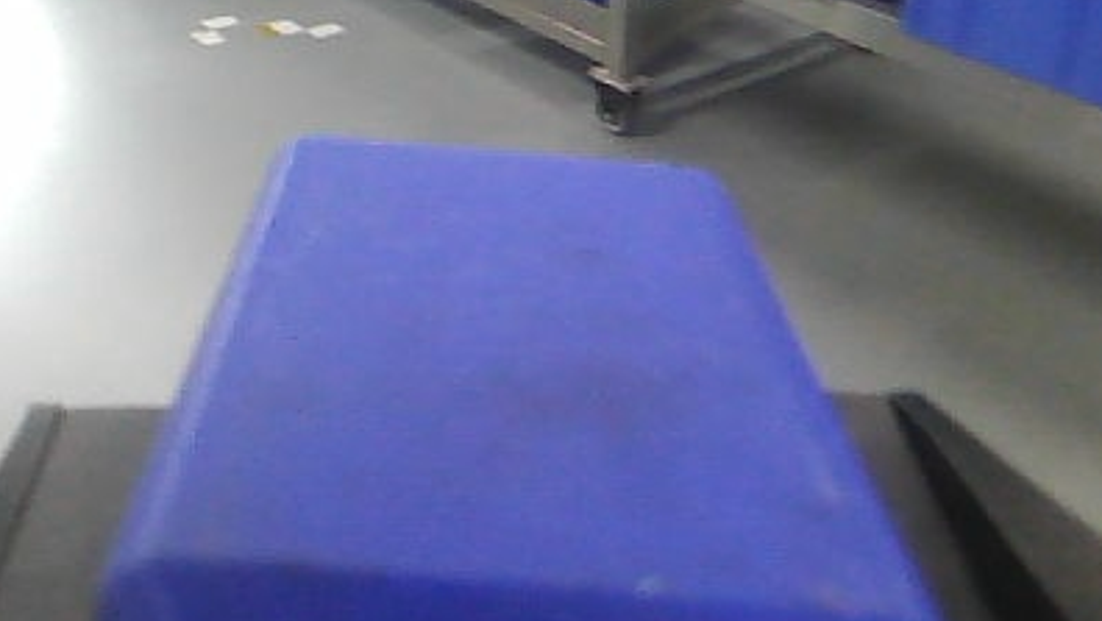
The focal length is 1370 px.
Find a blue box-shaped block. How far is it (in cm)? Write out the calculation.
Position in the image: (505, 499)
Edge pixels: (140, 487), (872, 487)
Span in pixels = 872 − 140 = 732 px
Real span ≈ 4.3 cm
Distance from the camera = focal length × real span / span in pixels = 1370 × 4.3 / 732 = 8.0 cm
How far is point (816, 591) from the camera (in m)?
0.073
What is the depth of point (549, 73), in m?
2.538
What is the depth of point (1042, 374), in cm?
176.3
